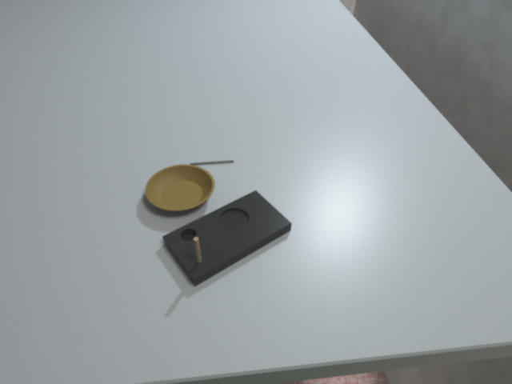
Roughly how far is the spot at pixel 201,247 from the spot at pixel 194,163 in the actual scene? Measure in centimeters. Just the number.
14

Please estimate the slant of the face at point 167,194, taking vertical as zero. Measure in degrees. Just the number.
90

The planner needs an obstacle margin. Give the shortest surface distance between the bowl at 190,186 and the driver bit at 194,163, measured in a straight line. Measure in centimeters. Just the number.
2

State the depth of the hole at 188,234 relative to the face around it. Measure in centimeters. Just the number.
1

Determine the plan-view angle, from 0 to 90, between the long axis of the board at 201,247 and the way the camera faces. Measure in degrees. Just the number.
52

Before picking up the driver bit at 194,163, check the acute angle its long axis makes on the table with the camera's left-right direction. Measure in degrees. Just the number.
8

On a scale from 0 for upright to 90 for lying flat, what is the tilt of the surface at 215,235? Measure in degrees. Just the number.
90

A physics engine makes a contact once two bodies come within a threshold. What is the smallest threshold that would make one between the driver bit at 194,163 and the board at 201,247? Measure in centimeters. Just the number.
7

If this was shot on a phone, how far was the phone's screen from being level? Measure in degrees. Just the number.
47

